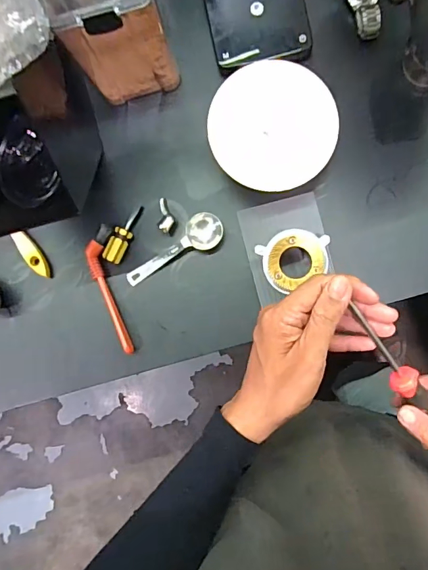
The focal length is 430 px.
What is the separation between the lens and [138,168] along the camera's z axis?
56.1 cm

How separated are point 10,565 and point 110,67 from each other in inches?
65.57

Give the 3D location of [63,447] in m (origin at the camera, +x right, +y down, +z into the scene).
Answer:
(-0.526, 0.578, 1.521)

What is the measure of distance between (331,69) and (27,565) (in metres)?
1.75

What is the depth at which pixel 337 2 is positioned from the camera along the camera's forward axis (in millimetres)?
541

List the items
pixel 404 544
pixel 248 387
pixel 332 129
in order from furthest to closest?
1. pixel 332 129
2. pixel 248 387
3. pixel 404 544

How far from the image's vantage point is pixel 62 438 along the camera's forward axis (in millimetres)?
1526

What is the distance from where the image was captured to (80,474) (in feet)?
4.91

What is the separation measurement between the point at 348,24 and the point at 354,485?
530mm

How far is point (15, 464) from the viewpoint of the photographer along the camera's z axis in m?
1.54

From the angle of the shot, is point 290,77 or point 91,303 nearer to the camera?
point 290,77

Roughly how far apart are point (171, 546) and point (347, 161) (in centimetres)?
46.4

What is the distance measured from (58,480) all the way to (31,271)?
121.9 centimetres

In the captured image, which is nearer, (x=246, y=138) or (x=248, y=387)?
(x=248, y=387)

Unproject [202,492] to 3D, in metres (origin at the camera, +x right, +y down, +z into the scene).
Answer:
(-0.010, 0.176, 0.350)

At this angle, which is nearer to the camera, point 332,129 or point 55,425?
point 332,129

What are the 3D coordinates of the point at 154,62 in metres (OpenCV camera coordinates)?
(-0.071, -0.274, 0.561)

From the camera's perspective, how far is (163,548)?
0.33 metres

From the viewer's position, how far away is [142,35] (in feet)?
1.79

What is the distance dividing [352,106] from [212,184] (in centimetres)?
19.7

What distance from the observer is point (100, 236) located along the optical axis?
549 millimetres

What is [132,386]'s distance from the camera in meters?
1.49

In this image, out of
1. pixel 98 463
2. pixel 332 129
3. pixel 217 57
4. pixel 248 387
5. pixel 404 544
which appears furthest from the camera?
pixel 98 463
